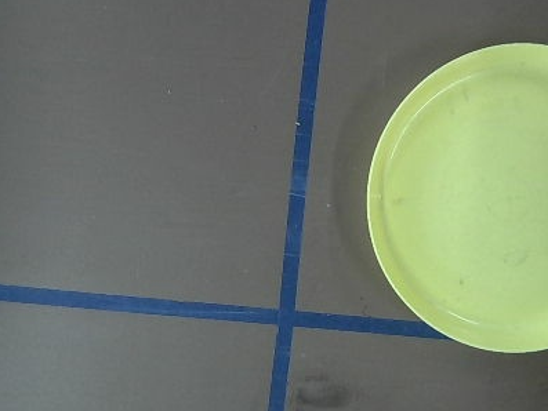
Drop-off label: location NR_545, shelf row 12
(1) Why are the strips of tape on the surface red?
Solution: The strips of tape are blue, not red.
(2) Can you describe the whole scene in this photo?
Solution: A round yellow-green plate or shallow dish sits on a grey surface, partly cut off by the right edge of the photo. Strips of blue tape cross on the surface, and one of them runs up to the dish. There are a few small specks and a dark smudge near the bottom.
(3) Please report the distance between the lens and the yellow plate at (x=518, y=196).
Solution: 15.2 inches
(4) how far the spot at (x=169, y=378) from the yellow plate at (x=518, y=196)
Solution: 9.6 inches
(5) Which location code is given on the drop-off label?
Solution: NR_545
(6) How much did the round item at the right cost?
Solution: The photo can't show that.
